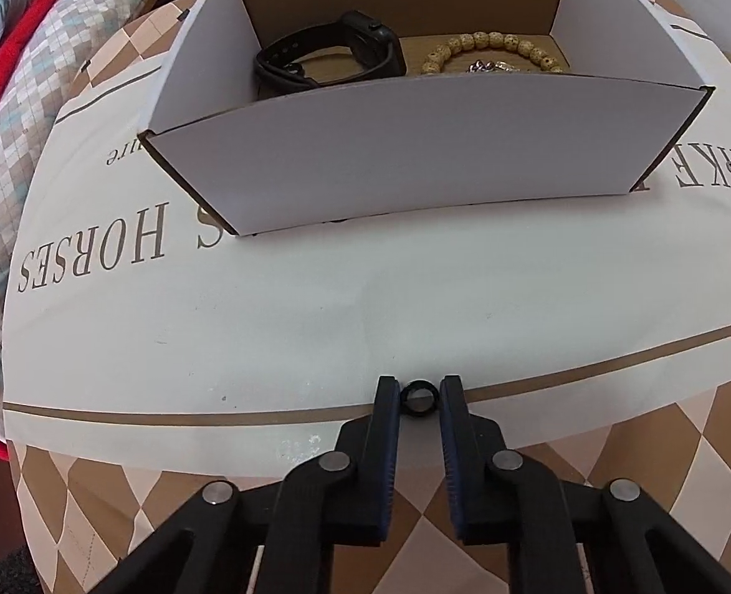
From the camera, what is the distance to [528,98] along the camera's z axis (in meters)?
0.09

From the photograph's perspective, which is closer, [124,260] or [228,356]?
[228,356]

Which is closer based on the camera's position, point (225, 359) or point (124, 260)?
point (225, 359)

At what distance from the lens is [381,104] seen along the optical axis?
8.9cm

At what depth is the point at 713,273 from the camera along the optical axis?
4.72 inches

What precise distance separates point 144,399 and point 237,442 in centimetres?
5.0

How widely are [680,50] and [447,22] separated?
13.0 cm

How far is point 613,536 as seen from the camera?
0.159 ft

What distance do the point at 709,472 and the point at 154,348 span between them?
0.805ft

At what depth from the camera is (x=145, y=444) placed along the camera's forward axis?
0.14m

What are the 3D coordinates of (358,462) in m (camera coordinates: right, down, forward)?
(-0.002, 0.036, 0.079)

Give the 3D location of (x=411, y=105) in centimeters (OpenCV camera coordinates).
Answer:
(1.1, -5.0, 9.0)

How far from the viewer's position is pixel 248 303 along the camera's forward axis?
148 mm

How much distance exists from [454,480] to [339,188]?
97mm

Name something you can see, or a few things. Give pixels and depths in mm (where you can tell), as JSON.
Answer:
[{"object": "white cardboard box", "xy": [414, 156], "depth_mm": 113}, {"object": "printed cream bedspread", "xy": [289, 312], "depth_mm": 144}, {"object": "black watch", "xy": [333, 50], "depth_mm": 179}, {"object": "tan bead bracelet", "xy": [492, 42]}, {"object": "small black ring", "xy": [419, 399]}]

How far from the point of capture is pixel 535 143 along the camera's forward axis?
10.6 centimetres

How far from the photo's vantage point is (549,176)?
124 millimetres

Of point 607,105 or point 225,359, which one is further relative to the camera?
point 225,359
